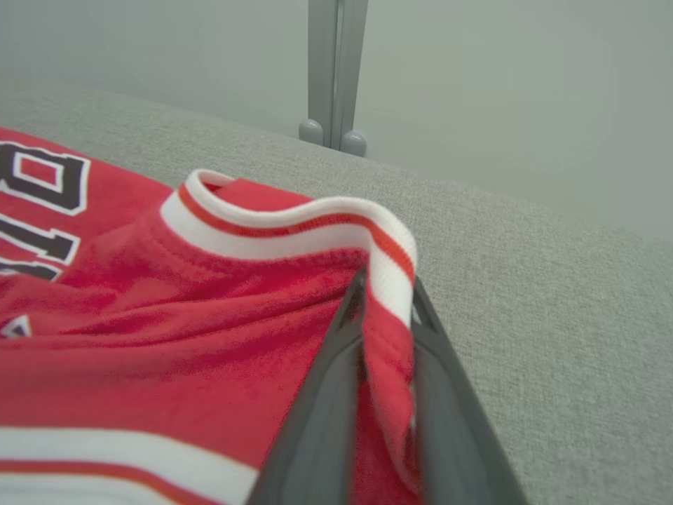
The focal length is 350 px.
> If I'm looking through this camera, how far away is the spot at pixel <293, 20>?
about 46.9 cm
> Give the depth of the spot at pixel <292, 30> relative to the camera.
about 47.8 cm
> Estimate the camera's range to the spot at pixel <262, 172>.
about 25.3 cm
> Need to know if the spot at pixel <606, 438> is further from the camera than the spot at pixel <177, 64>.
no
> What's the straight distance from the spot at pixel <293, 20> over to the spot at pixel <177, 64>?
about 21.6 cm
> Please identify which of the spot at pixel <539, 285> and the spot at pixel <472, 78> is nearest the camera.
the spot at pixel <539, 285>
